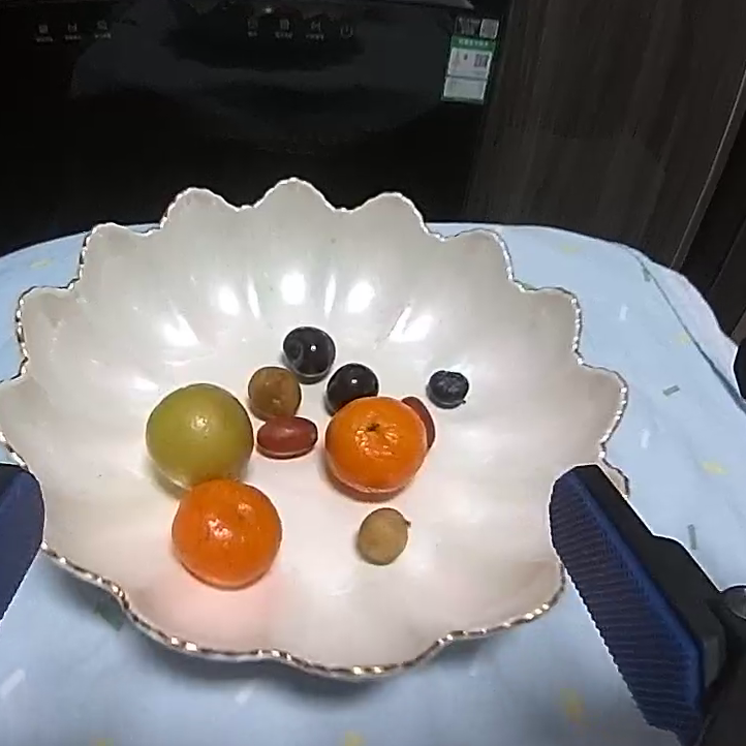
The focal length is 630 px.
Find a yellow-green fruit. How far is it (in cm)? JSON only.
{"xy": [197, 435], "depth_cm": 25.7}
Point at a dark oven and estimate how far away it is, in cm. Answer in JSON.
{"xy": [83, 62], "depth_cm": 51.7}
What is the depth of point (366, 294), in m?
0.375
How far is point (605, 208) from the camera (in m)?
0.655
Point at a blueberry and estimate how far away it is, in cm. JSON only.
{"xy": [306, 351], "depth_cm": 32.9}
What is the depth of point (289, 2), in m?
0.498
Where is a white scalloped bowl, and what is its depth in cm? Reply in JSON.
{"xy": [186, 300], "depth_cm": 35.1}
